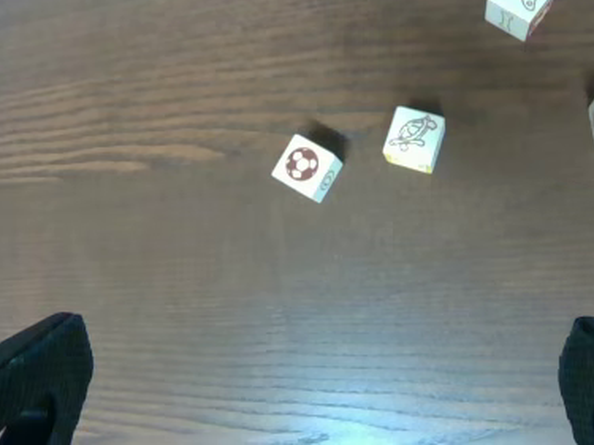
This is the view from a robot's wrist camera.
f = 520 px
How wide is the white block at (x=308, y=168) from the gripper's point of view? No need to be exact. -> about 4 cm
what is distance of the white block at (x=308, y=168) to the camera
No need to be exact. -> about 32 cm
